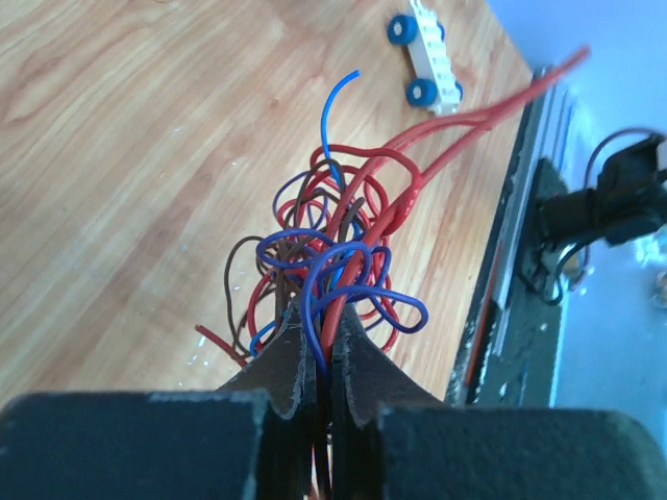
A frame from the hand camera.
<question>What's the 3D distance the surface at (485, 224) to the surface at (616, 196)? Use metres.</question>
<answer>0.132 m.</answer>
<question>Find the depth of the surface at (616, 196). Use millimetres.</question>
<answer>460 mm.</answer>
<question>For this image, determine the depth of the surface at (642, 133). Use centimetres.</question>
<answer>74.5 cm.</answer>
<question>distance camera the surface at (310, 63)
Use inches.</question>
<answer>14.3 in.</answer>
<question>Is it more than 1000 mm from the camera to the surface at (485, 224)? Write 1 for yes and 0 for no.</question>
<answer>0</answer>
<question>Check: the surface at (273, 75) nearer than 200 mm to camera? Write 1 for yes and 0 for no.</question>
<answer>0</answer>
